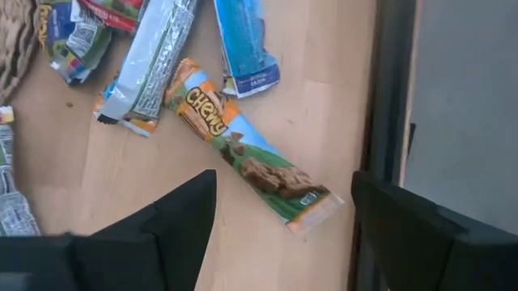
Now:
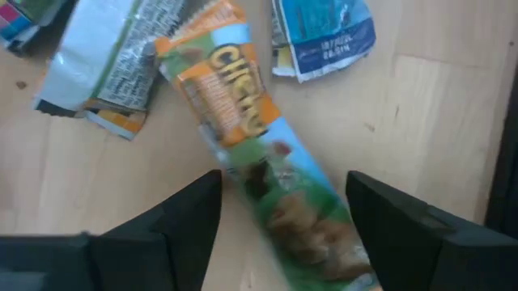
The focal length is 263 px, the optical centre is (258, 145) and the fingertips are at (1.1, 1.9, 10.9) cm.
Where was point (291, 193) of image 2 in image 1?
[247, 158]
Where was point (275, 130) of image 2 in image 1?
[233, 126]
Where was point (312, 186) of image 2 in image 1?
[259, 152]
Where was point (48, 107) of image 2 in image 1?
[103, 118]
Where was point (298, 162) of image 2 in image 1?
[247, 141]
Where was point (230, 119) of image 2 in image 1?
[204, 129]
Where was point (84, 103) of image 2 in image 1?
[125, 114]
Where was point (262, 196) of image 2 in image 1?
[233, 162]
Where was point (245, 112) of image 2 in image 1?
[210, 123]
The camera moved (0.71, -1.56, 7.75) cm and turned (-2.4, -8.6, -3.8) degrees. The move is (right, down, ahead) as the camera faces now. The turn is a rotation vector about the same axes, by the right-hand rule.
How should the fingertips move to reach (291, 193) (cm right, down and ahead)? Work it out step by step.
Match in image 1: (247, 158)
Lens distortion: small
Corrected for the turn = (247, 158) rotated by (2.4, 8.6, 3.8) degrees = (286, 148)
Shift in y = 148 − 193 = -45 px
Pixels from centre = 148 − 145 = 3 px
Depth = (focal length × move down − pixels from centre × move ahead) / shift = (263 × (-1.56) − 3 × 7.75) / (-45) = (-410.28 − 23.25) / (-45) = -433.53 / (-45) = 9.6 cm
Right of the camera = (x − centre x) × depth / focal length = (291 − 258) × 9.6 / 263 = 1.2 cm
Down from the camera = (y − centre y) × depth / focal length = (193 − 145) × 9.6 / 263 = 1.8 cm
From the fingertips = (right, down, depth) − fingertips = (1.2, 1.8, 9.6) − (1.1, 1.9, 10.9) = (0.1, -0.1, -1.3) cm
Is that point where the fingertips would close? yes
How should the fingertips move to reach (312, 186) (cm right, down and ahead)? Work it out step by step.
Match in image 1: (259, 152)
Lens distortion: small
Corrected for the turn = (259, 152) rotated by (2.4, 8.6, 3.8) degrees = (299, 142)
Shift in y = 142 − 186 = -44 px
Pixels from centre = 142 − 145 = -3 px
Depth = (focal length × move down − pixels from centre × move ahead) / shift = (263 × (-1.56) − (-3) × 7.75) / (-44) = (-410.28 − (-23.25)) / (-44) = -387.03 / (-44) = 8.8 cm
Right of the camera = (x − centre x) × depth / focal length = (312 − 258) × 8.8 / 263 = 1.8 cm
Down from the camera = (y − centre y) × depth / focal length = (186 − 145) × 8.8 / 263 = 1.4 cm
From the fingertips = (right, down, depth) − fingertips = (1.8, 1.4, 8.8) − (1.1, 1.9, 10.9) = (0.7, -0.5, -2.1) cm
Is that point where the fingertips would close? maybe
